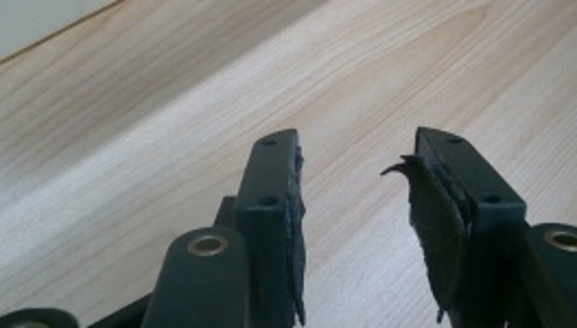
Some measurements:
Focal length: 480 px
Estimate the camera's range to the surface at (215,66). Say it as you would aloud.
Eight inches.

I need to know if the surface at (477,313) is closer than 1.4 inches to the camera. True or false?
False.

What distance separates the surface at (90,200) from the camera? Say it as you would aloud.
Seven inches.

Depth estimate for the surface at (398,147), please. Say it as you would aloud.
Eight inches.

